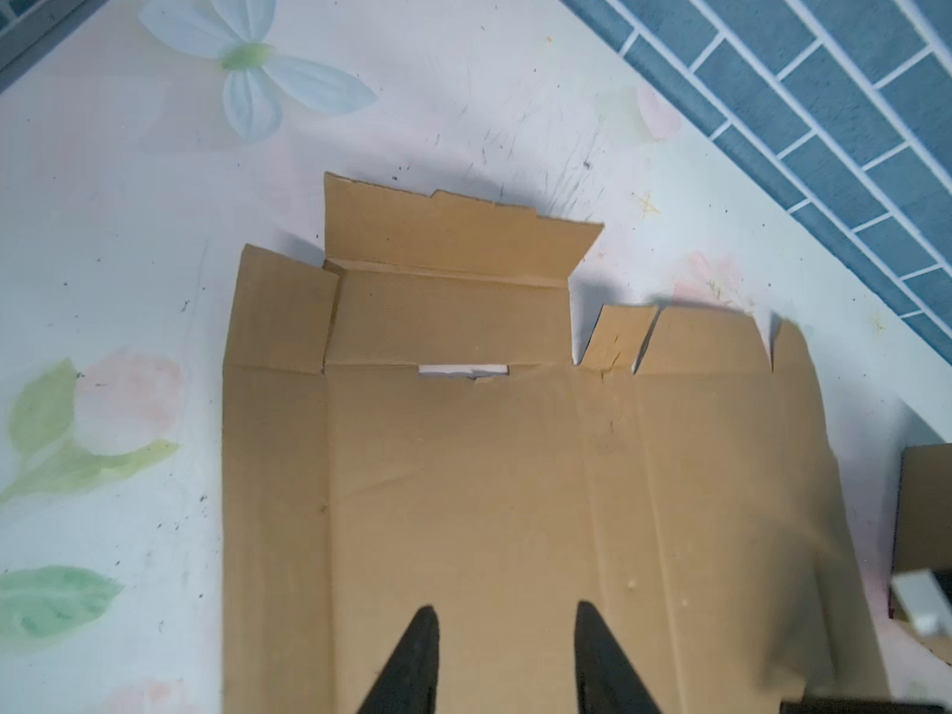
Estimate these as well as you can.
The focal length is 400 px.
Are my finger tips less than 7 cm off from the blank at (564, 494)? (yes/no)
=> No
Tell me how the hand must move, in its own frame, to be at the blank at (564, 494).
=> Right: 4.2 cm, down: 8.4 cm and forward: 14.0 cm
